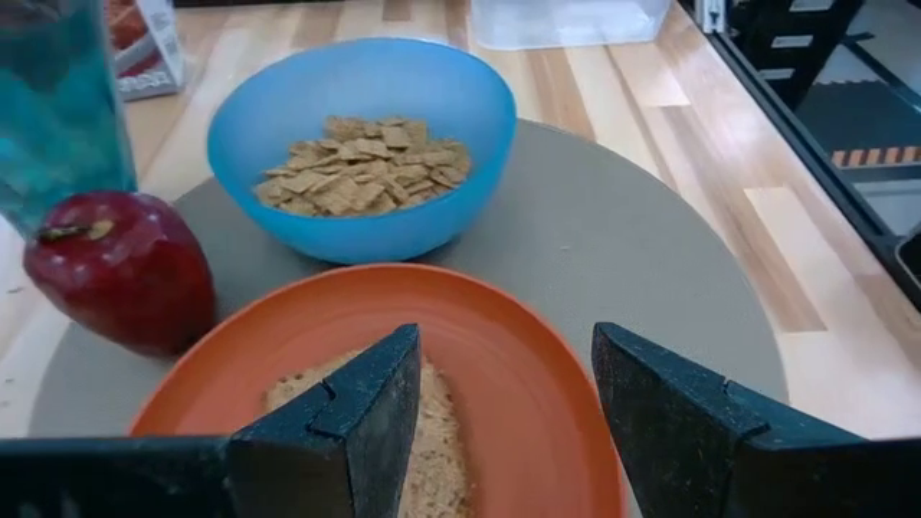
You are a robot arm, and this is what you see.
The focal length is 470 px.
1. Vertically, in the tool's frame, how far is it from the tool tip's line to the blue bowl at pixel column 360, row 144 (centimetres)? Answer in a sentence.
The up/down offset of the blue bowl at pixel column 360, row 144 from the tool axis, in the gripper frame, is 2.5 cm up.
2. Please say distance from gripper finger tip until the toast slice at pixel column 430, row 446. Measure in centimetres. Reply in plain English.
Straight-line range from the fingertips to the toast slice at pixel column 430, row 446: 10.5 cm.
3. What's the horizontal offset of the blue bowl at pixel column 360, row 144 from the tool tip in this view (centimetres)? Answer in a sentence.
The lateral move that lines the hand up with the blue bowl at pixel column 360, row 144 is 7.8 cm left.
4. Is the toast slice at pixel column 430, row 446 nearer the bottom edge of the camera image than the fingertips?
Yes.
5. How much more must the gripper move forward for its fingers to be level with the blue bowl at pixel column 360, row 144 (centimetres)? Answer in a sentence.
In the pointing direction, the distance still to close between the jaws and the blue bowl at pixel column 360, row 144 is 20.9 cm.
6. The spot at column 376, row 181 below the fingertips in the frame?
No.
